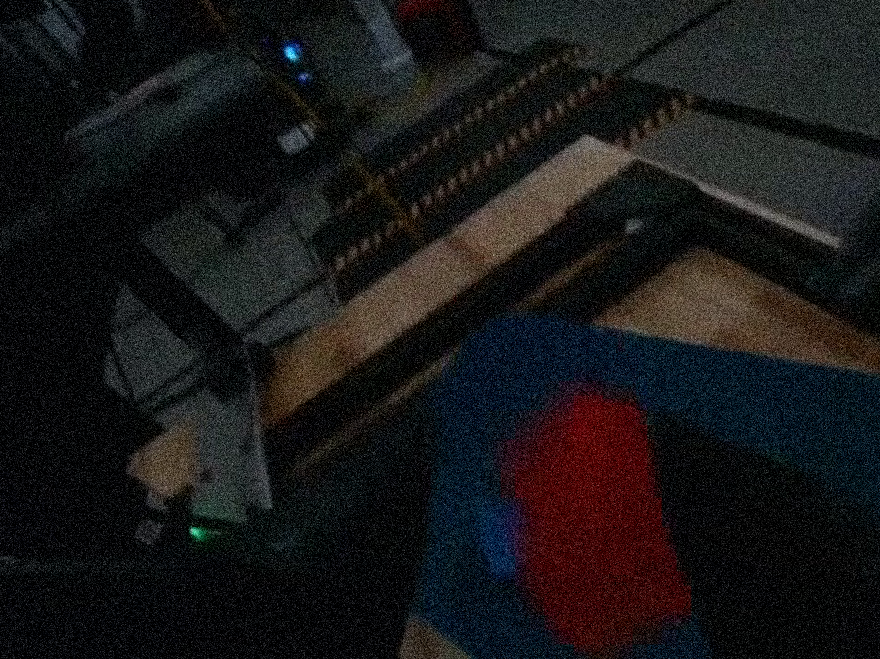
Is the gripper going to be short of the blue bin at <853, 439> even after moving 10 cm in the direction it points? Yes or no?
No.

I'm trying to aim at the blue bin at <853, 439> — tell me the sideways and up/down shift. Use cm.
10.0 to the right, 3.9 down

